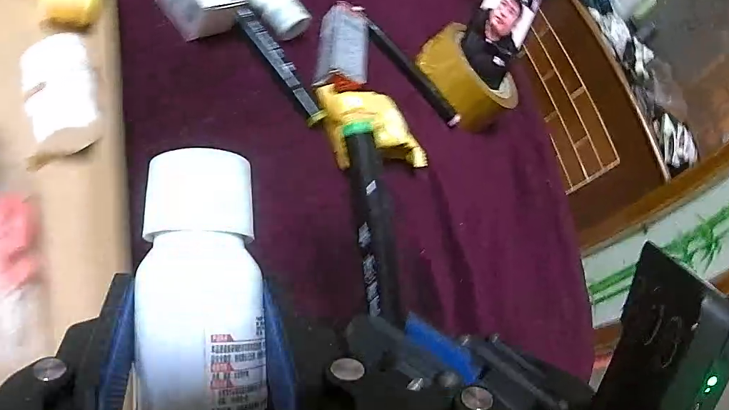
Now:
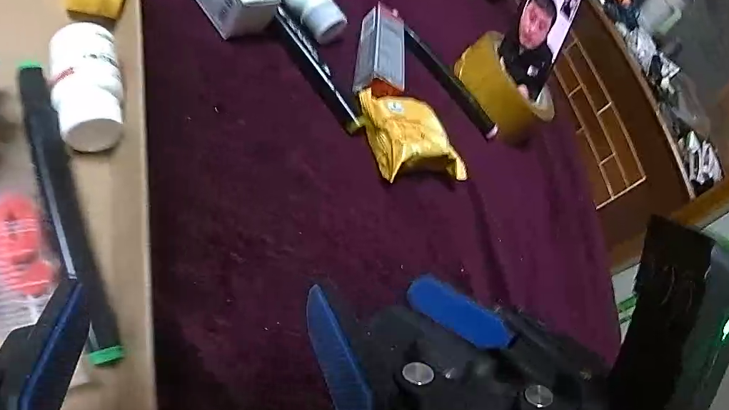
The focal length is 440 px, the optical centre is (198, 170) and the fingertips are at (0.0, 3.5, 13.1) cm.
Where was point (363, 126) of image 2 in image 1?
[321, 120]
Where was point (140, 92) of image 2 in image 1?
[116, 95]
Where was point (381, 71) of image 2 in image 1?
[341, 66]
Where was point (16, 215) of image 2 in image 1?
[4, 217]
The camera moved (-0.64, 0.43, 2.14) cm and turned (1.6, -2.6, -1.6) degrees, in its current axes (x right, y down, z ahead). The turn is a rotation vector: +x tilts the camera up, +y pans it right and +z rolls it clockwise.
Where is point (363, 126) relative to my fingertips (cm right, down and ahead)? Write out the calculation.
Same point in image 1: (321, 120)
Lens distortion: too large to triangulate
Depth by eye ≈ 28.5 cm
Right of the camera ≈ 11.2 cm
Down from the camera ≈ -3.0 cm
From the fingertips = (right, down, depth) − fingertips = (11.2, -3.0, 28.5) − (0.0, 3.5, 13.1) = (11.2, -6.5, 15.4) cm
Between the fingers? no
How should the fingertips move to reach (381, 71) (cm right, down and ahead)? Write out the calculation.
Same point in image 1: (341, 66)
Lens distortion: too large to triangulate
Depth by eye ≈ 27.8 cm
Right of the camera ≈ 12.5 cm
Down from the camera ≈ -6.8 cm
From the fingertips = (right, down, depth) − fingertips = (12.5, -6.8, 27.8) − (0.0, 3.5, 13.1) = (12.5, -10.3, 14.7) cm
Between the fingers? no
